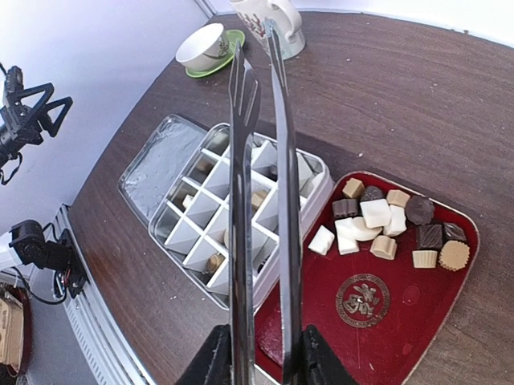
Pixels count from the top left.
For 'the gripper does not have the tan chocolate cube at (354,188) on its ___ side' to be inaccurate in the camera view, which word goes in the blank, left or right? right
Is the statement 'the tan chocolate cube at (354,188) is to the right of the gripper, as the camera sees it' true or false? true
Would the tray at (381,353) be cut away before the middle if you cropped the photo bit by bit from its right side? yes
